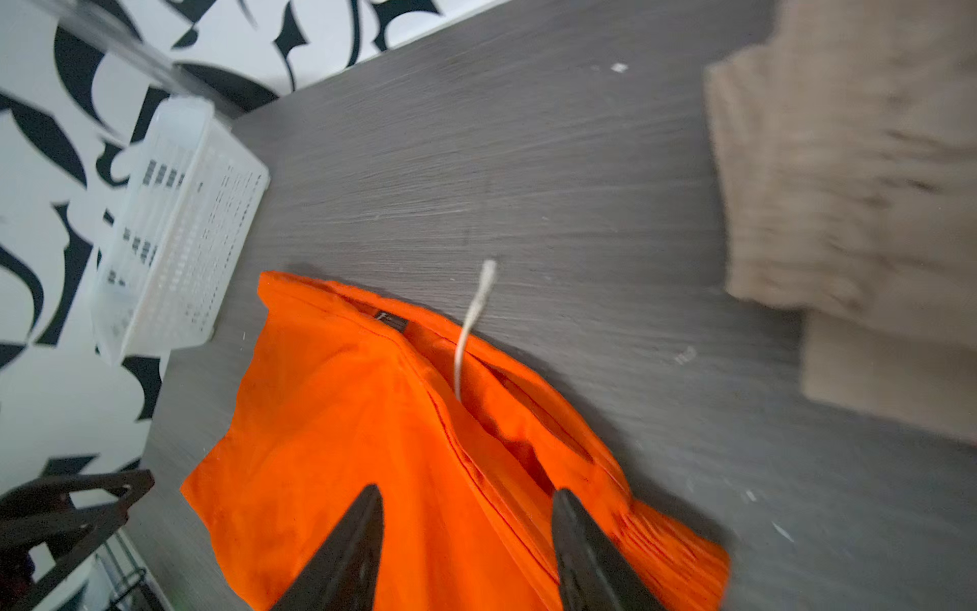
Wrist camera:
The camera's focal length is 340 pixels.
TCP lateral offset to the white drawstring (cm; use signs: + is right) ... 1.9
the white drawstring forward separation from fingertips along the gripper's pointing direction (cm) ... 20.8
